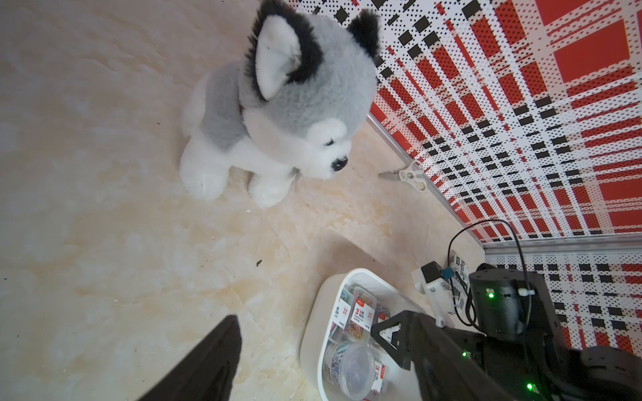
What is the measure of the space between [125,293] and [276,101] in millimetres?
233

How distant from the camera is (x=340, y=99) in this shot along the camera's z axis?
0.508 feet

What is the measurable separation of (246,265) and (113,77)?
252 mm

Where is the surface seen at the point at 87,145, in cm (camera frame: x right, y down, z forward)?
(-23.8, -4.9, 22.7)

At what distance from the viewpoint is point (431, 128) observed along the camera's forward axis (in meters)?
0.570

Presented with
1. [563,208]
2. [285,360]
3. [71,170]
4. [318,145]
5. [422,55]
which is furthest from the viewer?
[563,208]

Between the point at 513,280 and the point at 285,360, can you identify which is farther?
the point at 285,360

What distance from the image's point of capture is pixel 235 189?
0.307 metres

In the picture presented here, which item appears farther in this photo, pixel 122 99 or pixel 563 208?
pixel 563 208

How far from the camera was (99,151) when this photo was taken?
0.231 meters

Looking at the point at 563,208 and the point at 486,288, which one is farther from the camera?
the point at 563,208

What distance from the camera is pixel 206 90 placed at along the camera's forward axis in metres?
0.237

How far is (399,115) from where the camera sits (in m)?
0.569

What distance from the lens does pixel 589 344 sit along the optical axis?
58.5 cm

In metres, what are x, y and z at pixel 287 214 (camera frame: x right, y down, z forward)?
(-0.057, 0.023, 0.349)

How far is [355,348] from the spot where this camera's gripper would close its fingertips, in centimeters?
26.5

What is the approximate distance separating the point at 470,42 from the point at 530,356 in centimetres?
44.5

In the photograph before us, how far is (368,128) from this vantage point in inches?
20.53

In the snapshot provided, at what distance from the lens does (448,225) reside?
2.186 feet

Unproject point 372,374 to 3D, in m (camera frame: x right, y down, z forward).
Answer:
(0.068, 0.232, 0.317)

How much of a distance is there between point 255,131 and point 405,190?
0.464 metres

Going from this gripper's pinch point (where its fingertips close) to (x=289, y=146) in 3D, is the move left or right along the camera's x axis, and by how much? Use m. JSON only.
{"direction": "left", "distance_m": 0.028}

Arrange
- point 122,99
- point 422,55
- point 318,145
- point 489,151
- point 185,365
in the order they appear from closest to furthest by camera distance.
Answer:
point 185,365 → point 318,145 → point 122,99 → point 422,55 → point 489,151

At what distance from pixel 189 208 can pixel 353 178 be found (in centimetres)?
29.3

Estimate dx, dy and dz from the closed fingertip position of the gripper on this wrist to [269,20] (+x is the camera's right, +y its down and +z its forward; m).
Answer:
(-0.029, -0.138, 0.024)

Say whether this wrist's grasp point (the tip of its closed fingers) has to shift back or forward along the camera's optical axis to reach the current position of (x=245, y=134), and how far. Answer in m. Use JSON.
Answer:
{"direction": "forward", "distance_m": 0.111}

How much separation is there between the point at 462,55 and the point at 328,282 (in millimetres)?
453
